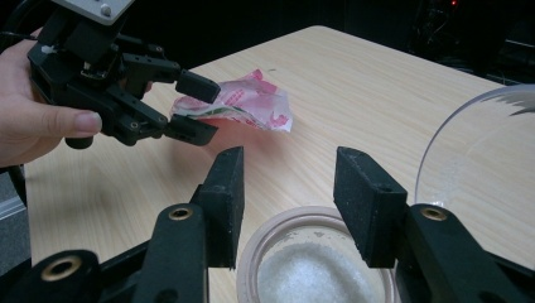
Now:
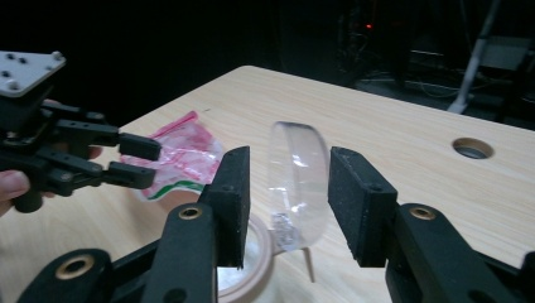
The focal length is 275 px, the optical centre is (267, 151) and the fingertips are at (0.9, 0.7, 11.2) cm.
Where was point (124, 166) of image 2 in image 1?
[187, 120]
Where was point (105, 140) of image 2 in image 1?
[164, 77]
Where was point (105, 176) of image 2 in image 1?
[168, 128]
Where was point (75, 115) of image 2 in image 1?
[137, 47]
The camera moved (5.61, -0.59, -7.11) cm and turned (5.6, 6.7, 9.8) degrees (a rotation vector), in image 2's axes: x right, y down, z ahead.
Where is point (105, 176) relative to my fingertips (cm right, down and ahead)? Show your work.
Same point in image 1: (168, 128)
Lens distortion: small
With the camera's turn undone = (168, 128) rotated by (-5.6, -6.7, -9.8) degrees = (130, 175)
Parallax in x = 130 - 105 = 25 px
Pixels from centre = 130 - 267 = -137 px
Depth = (focal length * move right - pixels from centre * move ahead) / parallax = (275 * 5.61 - (-137) * (-7.11)) / 25 = (1542.75 - 974.07) / 25 = 568.68 / 25 = 22.7 cm
Right of the camera = (x - centre x) * depth / focal length = (105 - 267) * 22.7 / 275 = -13.4 cm
Down from the camera = (y - centre y) * depth / focal length = (176 - 151) * 22.7 / 275 = 2.1 cm
From the fingertips = (right, down, depth) - fingertips = (-13.4, 2.1, 22.7) - (0.9, 0.7, 11.2) = (-14.3, 1.4, 11.5) cm
Between the fingers? no
